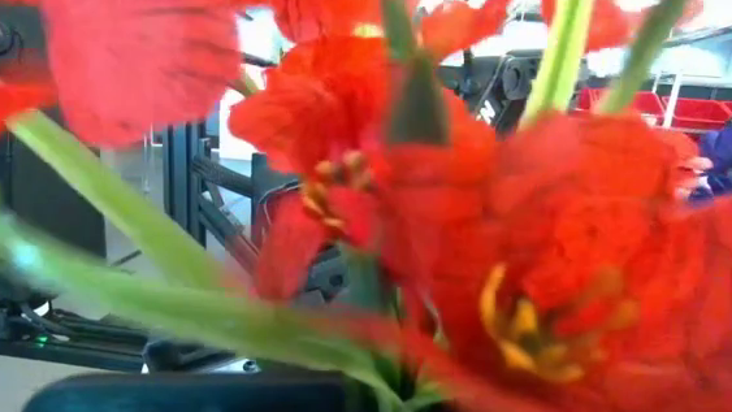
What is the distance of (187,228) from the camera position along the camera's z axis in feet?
1.480

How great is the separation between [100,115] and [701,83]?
195.19 inches

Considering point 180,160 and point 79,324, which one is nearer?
point 180,160

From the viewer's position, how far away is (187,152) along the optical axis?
43.4 centimetres

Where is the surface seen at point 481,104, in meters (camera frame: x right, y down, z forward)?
(0.098, -0.086, 0.362)

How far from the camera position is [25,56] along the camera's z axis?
1.521ft

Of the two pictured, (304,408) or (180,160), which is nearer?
(304,408)

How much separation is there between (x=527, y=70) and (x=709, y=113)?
14.393 feet

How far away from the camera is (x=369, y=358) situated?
0.065m

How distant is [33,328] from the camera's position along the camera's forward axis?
1.697 ft

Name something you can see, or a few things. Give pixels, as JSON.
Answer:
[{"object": "red blossoms", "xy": [558, 235]}]

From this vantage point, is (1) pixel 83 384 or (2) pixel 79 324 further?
(2) pixel 79 324

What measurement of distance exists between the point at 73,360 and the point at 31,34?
0.395 m

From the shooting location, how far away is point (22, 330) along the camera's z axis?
1.676 ft

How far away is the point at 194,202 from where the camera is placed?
1.457ft

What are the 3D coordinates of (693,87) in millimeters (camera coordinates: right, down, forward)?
(2924, -1057, 3834)

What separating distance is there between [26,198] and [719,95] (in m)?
4.880

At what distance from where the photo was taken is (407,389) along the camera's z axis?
0.211ft
